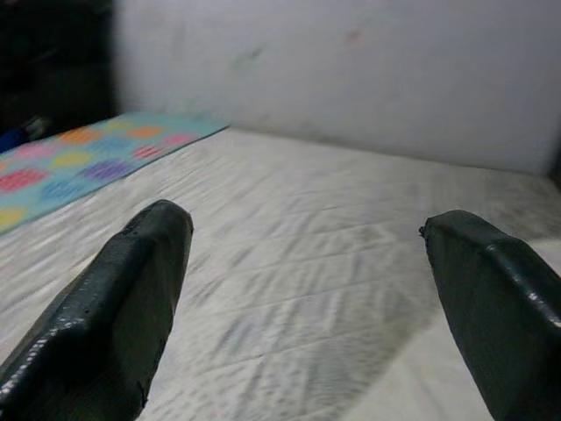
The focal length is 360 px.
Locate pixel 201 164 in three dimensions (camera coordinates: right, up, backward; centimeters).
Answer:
(-26.9, 14.0, -117.6)

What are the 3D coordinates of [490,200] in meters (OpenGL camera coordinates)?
(0.584, 0.019, -1.005)

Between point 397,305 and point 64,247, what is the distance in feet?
2.230

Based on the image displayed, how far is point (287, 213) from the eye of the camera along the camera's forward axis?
0.905m

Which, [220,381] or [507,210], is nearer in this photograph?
[220,381]

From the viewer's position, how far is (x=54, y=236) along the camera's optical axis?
2.576 ft

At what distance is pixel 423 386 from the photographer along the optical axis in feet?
1.155

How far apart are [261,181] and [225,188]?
0.115 m

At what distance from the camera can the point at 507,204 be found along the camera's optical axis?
0.985 metres

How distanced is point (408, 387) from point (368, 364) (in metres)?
0.173

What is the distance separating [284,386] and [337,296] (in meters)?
0.206

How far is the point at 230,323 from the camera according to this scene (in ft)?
1.899

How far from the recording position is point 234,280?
0.673m

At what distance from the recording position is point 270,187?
1037 millimetres

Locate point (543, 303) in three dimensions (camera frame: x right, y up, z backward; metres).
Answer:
(0.044, -0.016, -0.060)

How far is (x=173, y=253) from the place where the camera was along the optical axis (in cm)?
8.5

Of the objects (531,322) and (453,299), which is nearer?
(531,322)

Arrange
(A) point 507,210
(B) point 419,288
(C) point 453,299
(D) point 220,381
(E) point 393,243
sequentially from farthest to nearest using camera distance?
(A) point 507,210
(E) point 393,243
(B) point 419,288
(D) point 220,381
(C) point 453,299

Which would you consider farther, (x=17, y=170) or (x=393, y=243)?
(x=17, y=170)

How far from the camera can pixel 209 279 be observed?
0.673m

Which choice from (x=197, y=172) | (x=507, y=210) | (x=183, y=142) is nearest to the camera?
(x=507, y=210)

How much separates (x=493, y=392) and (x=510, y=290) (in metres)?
0.024

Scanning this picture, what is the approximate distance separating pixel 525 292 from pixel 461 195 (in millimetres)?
1077
